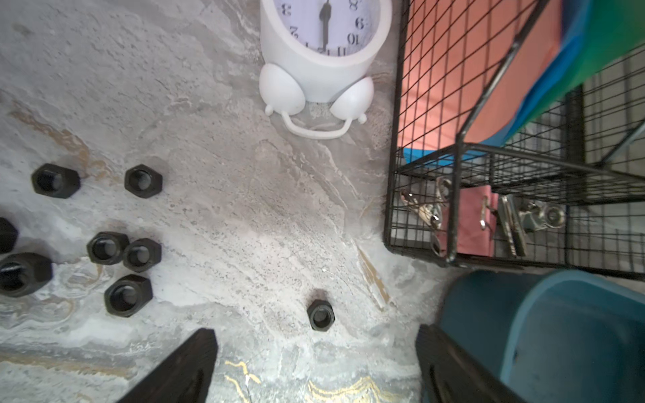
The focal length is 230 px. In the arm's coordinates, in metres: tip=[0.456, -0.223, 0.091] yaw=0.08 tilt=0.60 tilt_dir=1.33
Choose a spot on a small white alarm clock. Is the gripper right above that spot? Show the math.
Small white alarm clock: pixel (321, 38)
Spot straight below the gripper: (296, 289)
Gap right in the image ~ 0.012 m
Gap up in the image ~ 0.160 m
Image right, in the arm's axes = (cos(yaw), sin(yaw)) = (cos(0.08), sin(0.08)) = (0.997, 0.080)
Image up, in the arm's axes = (-sin(yaw), cos(yaw)) = (-0.080, 0.997)
Move = gap right * image right + gap up * image up = 0.012 * (0.997, 0.080) + 0.160 * (-0.080, 0.997) = (-0.001, 0.160) m
Goal = tip + move = (0.456, -0.223) + (-0.001, 0.160) = (0.455, -0.063) m
Distance to move = sqrt((-0.001)**2 + 0.160**2) = 0.160 m
Lined up (within 0.02 m)? 0.160 >= 0.02, so no
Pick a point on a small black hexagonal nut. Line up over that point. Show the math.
Small black hexagonal nut: pixel (128, 294)
Spot straight below the gripper: (296, 289)
Gap right in the image ~ -0.107 m
Gap up in the image ~ 0.003 m
Image right, in the arm's axes = (cos(yaw), sin(yaw)) = (cos(0.08), sin(0.08)) = (0.997, 0.080)
Image up, in the arm's axes = (-sin(yaw), cos(yaw)) = (-0.080, 0.997)
Move = gap right * image right + gap up * image up = -0.107 * (0.997, 0.080) + 0.003 * (-0.080, 0.997) = (-0.107, -0.006) m
Goal = tip + move = (0.456, -0.223) + (-0.107, -0.006) = (0.349, -0.229) m
Distance to move = sqrt((-0.107)**2 + (-0.006)**2) = 0.107 m
Lined up to begin with (within 0.02 m)? 0.107 >= 0.02, so no
